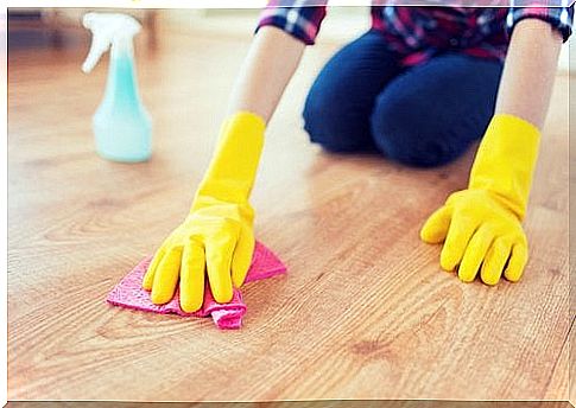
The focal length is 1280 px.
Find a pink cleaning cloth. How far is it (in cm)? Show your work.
Position in the image: (209, 307)
Endpoints: (107, 300), (285, 269)
Size in the image = √((285 − 107)² + (300 − 269)²) = 181 px
True size ≈ 23.5 cm
Distance = focal length × true size ÷ size in the image = 1280 × 23.5 ÷ 181 = 166.2 cm
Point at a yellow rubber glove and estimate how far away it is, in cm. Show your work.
Position in the image: (214, 224)
Endpoints: (183, 310), (257, 118)
Size in the image = √((257 − 183)² + (310 − 118)²) = 206 px
True size ≈ 27.7 cm
Distance = focal length × true size ÷ size in the image = 1280 × 27.7 ÷ 206 = 172.1 cm
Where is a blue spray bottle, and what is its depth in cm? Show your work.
Position in the image: (120, 90)
Endpoints: (108, 13), (127, 161)
Size in the image = √((127 − 108)² + (161 − 13)²) = 149 px
True size ≈ 25.5 cm
Distance = focal length × true size ÷ size in the image = 1280 × 25.5 ÷ 149 = 219.1 cm
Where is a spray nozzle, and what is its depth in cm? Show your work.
Position in the image: (107, 33)
Endpoints: (82, 64), (130, 16)
Size in the image = √((130 − 82)² + (64 − 16)²) = 68 px
True size ≈ 11.2 cm
Distance = focal length × true size ÷ size in the image = 1280 × 11.2 ÷ 68 = 210.8 cm
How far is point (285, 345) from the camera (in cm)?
157.1
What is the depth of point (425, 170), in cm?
222.0
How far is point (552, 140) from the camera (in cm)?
242.3
